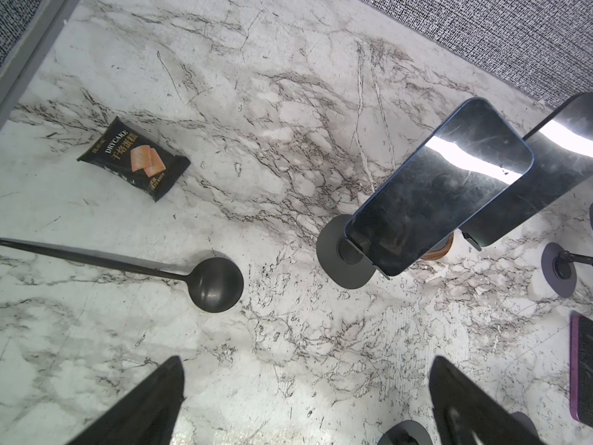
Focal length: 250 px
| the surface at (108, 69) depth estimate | 265 millimeters |
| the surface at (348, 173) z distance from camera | 323 millimeters |
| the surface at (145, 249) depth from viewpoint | 237 millimeters |
